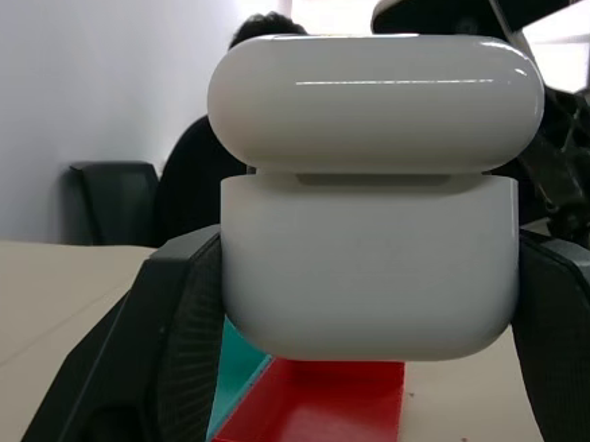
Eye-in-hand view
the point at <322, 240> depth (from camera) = 87 millimeters
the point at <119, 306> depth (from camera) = 73 millimeters
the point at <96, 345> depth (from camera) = 68 millimeters
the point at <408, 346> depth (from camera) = 87 millimeters
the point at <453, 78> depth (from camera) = 75 millimeters
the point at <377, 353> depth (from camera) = 88 millimeters
